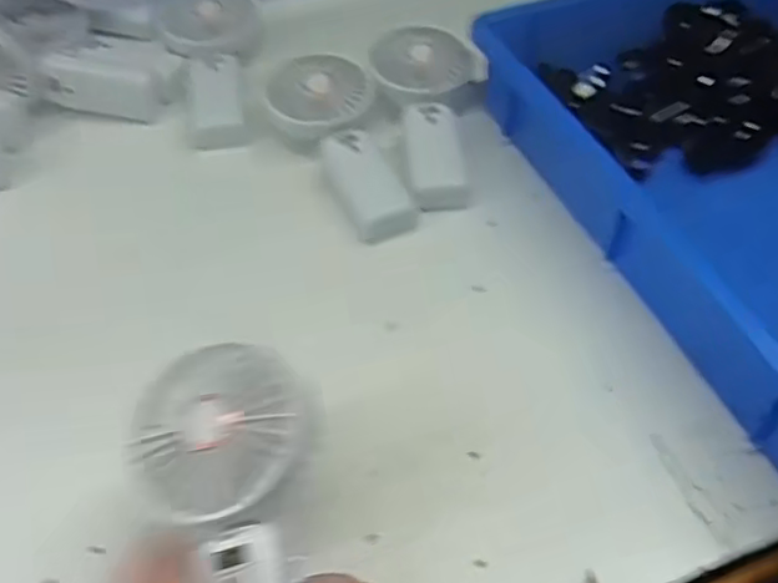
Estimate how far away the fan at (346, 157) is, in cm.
59.4
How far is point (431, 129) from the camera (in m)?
0.587
